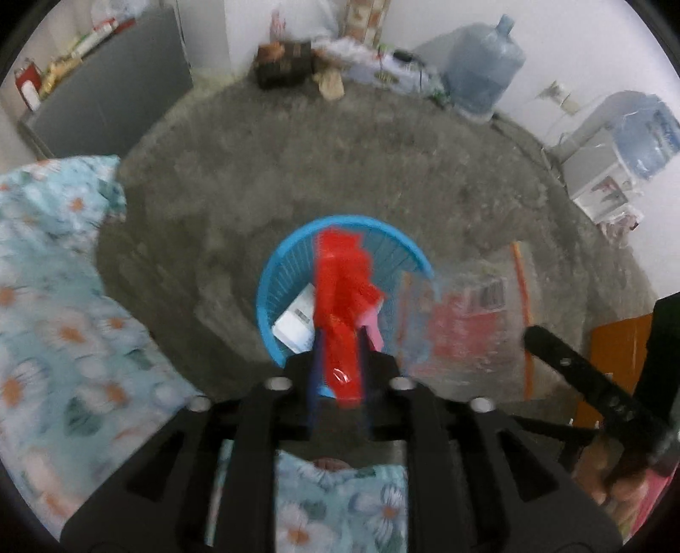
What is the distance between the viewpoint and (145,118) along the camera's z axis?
57.5cm

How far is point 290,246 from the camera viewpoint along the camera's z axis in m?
0.357

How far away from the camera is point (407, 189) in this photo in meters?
0.673

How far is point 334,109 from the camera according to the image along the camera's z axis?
28.76 inches

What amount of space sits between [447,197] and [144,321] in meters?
0.859

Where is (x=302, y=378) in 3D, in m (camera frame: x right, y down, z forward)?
(-0.013, 0.035, 0.080)

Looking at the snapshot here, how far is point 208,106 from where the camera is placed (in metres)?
0.684

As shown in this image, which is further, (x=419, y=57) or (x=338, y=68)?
(x=419, y=57)

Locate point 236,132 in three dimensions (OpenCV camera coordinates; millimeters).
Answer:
(-314, -414, 661)

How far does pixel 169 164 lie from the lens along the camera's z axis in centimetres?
60.5

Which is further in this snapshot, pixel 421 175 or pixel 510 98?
pixel 510 98

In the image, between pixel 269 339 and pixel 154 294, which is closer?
pixel 269 339

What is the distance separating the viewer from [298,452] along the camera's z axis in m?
0.469

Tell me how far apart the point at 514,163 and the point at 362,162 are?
2.116 feet

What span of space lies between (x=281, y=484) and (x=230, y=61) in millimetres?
1135

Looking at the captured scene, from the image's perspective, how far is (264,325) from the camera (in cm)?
32.2

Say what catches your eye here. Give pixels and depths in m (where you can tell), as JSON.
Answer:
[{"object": "bag", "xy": [459, 323]}, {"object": "floral cloth", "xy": [51, 298]}, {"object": "grey cabinet", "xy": [111, 85]}, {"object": "blue basket", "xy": [272, 272], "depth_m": 0.343}, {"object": "red wrapper", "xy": [340, 281], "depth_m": 0.113}]

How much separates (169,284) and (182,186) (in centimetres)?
27.2
